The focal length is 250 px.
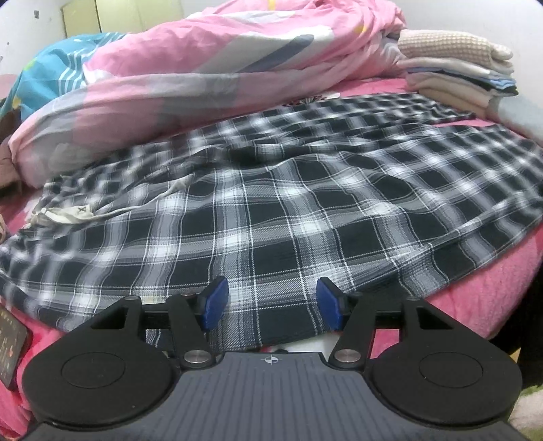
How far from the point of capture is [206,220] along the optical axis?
8.77 inches

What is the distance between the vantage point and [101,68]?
0.35 meters

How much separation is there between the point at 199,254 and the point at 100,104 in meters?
0.39

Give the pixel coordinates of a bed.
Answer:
(482, 305)

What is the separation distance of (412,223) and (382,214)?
0.03 m

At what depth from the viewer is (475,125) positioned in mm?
368

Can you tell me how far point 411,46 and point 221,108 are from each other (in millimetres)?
532

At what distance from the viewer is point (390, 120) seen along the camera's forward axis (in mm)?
382

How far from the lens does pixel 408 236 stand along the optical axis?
17.7 cm

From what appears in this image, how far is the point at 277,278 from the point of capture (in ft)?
0.55

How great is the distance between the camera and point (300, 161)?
0.28 meters

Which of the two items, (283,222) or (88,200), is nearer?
(283,222)

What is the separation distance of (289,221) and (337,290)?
0.10m

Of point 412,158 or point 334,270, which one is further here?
point 412,158

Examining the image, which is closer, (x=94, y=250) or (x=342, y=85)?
(x=94, y=250)

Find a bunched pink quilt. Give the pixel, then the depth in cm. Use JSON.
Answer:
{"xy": [176, 81], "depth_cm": 39.2}

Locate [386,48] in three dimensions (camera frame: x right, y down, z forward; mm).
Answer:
(392, -606, 660)

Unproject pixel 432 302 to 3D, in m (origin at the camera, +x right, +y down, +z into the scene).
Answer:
(0.104, 0.051, 0.137)

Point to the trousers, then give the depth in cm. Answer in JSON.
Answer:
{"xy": [272, 217], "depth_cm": 21.6}

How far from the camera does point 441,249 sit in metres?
0.16
